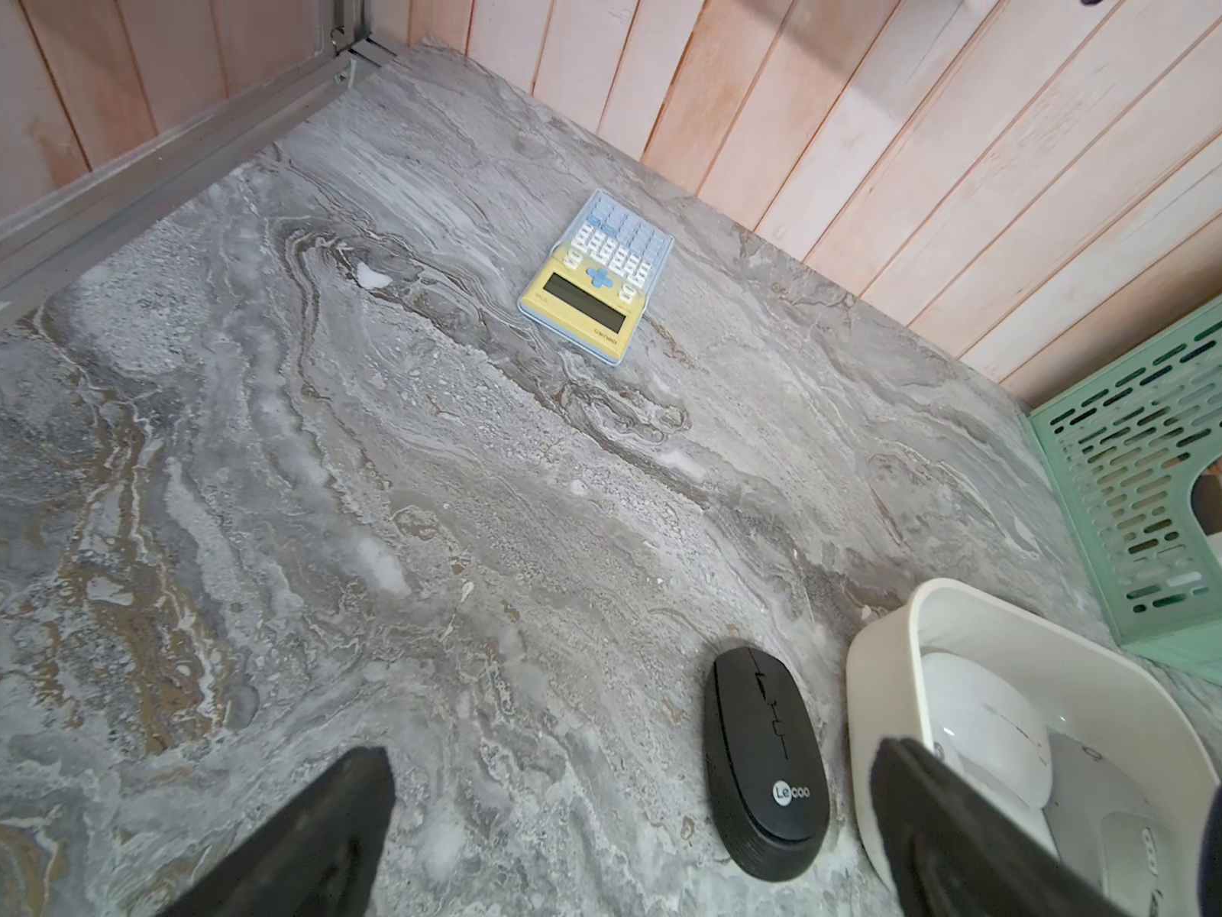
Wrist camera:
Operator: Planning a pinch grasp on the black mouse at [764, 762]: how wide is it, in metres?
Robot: 0.058 metres wide.
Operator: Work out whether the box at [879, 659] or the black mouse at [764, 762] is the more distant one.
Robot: The box.
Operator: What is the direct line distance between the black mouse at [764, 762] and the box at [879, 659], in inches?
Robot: It's about 3.8 inches.
